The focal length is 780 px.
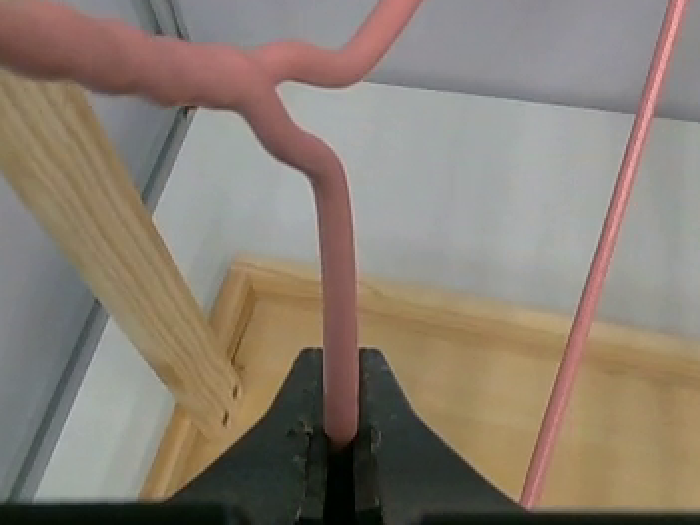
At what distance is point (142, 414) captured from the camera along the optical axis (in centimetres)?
63.0

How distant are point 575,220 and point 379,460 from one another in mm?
631

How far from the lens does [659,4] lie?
0.634m

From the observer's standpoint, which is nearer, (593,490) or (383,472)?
(383,472)

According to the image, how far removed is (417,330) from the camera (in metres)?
0.637

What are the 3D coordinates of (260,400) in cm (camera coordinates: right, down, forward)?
(-7.1, 10.9, 61.8)

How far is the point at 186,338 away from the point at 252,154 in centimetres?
30.5

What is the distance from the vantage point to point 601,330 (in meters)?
0.586

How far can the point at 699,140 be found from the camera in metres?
0.719

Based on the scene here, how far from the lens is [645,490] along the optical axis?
56.1 cm

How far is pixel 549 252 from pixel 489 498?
0.616 metres

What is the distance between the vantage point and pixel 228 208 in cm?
73.0

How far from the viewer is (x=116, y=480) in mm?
605

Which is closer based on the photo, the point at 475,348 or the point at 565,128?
the point at 475,348

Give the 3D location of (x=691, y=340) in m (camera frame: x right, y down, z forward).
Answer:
(0.254, 0.058, 0.576)

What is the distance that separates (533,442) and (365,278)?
18.3 cm

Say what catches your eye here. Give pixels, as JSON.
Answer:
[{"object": "empty pink hanger", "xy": [336, 256]}]

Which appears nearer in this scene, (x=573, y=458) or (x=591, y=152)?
(x=573, y=458)
